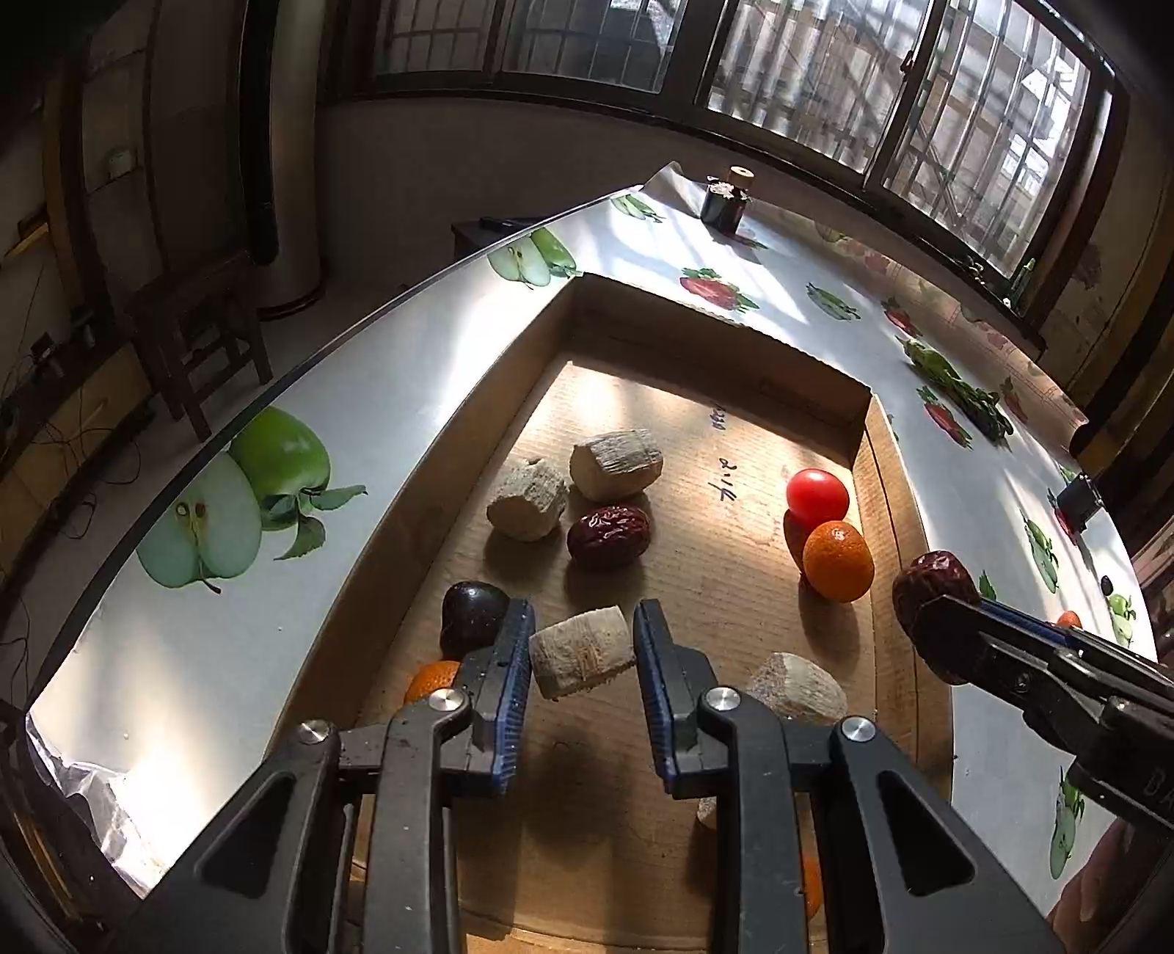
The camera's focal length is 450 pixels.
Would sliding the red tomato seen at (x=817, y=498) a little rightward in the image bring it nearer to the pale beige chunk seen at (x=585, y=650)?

no

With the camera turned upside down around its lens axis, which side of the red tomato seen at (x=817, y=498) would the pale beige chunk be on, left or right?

right

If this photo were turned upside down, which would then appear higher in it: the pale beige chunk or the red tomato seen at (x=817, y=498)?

the pale beige chunk

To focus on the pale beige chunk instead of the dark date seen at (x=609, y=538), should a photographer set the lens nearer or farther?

nearer

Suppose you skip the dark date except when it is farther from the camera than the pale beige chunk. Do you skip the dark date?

no

